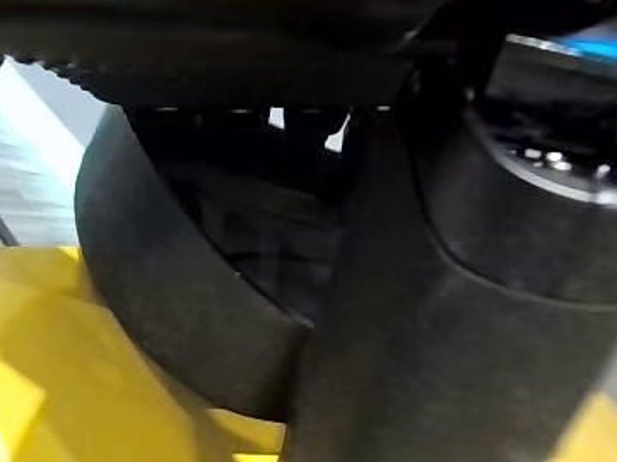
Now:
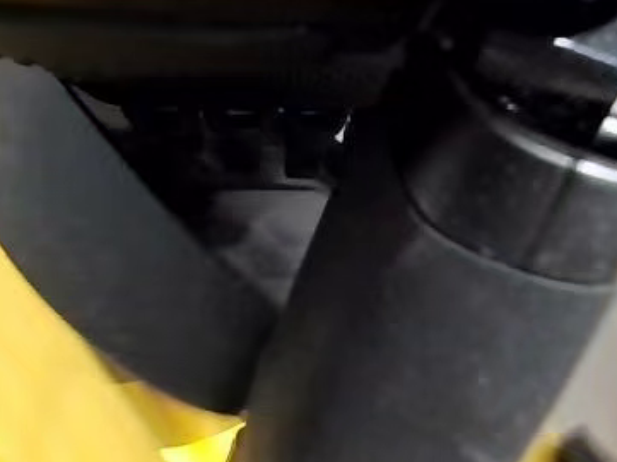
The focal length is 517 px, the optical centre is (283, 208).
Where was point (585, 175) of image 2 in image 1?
moved
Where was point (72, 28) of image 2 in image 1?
on the gripper
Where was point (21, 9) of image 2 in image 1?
on the gripper
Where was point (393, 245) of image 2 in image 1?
on the gripper
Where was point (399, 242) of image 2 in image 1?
on the gripper
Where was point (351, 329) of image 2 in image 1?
on the gripper
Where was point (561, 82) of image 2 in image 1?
on the gripper
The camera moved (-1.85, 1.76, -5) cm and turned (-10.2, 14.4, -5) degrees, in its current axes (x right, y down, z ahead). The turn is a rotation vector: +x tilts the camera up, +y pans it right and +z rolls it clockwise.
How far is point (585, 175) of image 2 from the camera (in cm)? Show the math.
Same point in image 1: it moved, so can't triangulate
Estimated depth ≈ 5.4 cm
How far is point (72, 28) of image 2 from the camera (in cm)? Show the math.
Same point in image 1: it moves with the camera, so can't triangulate
Estimated depth ≈ 5.9 cm
